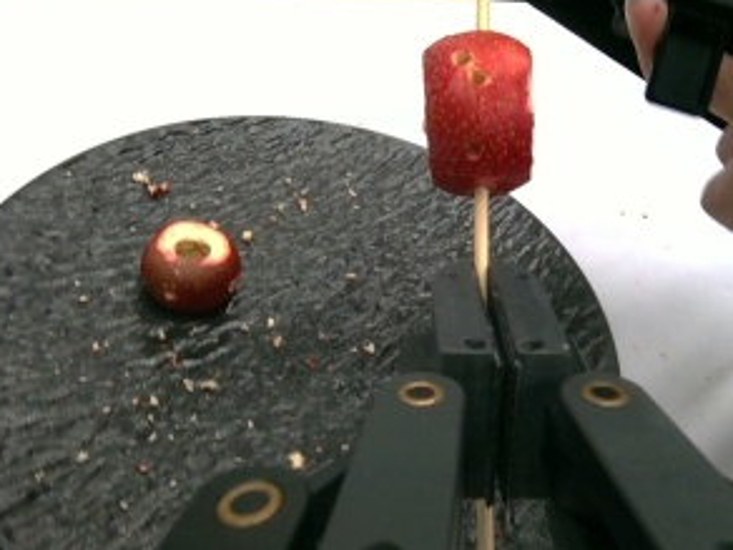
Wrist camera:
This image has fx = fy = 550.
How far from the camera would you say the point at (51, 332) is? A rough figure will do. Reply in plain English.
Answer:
It's about 162 mm away.
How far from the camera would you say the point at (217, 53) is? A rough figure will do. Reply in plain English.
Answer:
It's about 334 mm away.
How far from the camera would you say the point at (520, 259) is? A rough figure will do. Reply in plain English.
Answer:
It's about 221 mm away.
